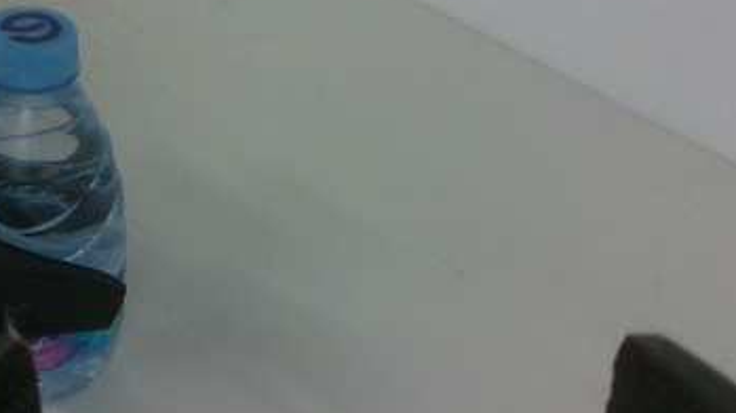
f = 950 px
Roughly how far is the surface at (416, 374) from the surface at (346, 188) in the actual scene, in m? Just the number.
0.128
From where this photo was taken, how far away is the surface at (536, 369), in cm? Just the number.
46.6
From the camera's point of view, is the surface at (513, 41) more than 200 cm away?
No.
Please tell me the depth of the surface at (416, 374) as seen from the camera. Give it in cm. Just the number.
45.0
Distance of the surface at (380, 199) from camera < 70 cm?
Yes.
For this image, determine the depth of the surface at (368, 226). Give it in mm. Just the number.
519
